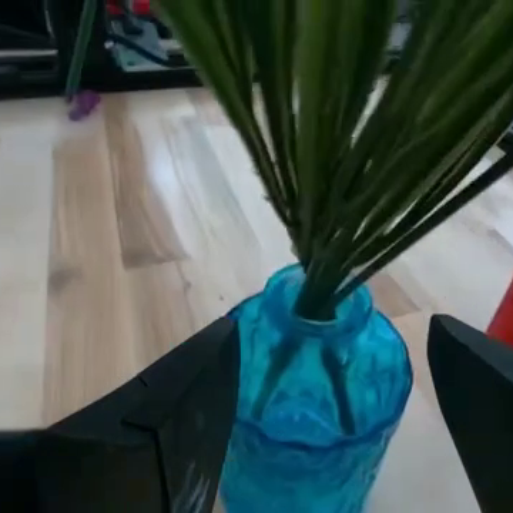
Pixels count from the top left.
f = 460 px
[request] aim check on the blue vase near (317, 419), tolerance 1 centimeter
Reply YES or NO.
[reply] NO
